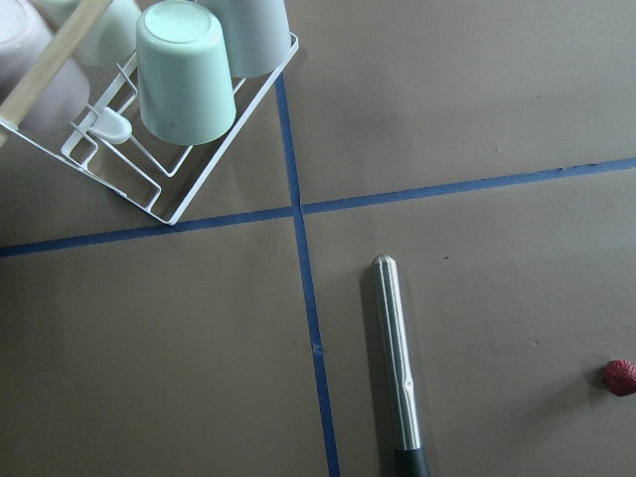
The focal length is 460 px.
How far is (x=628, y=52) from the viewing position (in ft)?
1.550

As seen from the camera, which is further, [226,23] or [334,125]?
[334,125]

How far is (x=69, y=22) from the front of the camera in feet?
0.953

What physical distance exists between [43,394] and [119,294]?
113 mm

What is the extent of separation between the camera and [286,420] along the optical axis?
1.392 ft

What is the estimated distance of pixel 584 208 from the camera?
451mm

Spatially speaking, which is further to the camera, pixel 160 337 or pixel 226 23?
pixel 160 337

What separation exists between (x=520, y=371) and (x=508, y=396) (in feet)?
0.084

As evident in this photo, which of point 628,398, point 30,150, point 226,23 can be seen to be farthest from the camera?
point 30,150

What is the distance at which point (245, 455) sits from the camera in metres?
0.420

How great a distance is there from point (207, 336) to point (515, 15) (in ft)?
1.473

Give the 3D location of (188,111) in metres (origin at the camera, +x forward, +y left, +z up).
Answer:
(0.339, 0.095, 0.095)

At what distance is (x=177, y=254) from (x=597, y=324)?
405 mm

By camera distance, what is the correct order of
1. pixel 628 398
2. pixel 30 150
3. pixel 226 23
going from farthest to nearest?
pixel 30 150 > pixel 628 398 > pixel 226 23

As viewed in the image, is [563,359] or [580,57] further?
[580,57]

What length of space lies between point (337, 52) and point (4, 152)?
347mm

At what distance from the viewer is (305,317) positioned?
1.433ft

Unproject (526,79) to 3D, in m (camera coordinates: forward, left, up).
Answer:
(0.468, -0.211, 0.165)

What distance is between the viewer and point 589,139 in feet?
1.510

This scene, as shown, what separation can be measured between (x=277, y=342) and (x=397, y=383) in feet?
0.376

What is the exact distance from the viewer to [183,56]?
0.306 metres

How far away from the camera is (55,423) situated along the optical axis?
0.423 metres

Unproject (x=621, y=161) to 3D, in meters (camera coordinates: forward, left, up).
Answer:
(0.457, -0.301, 0.079)
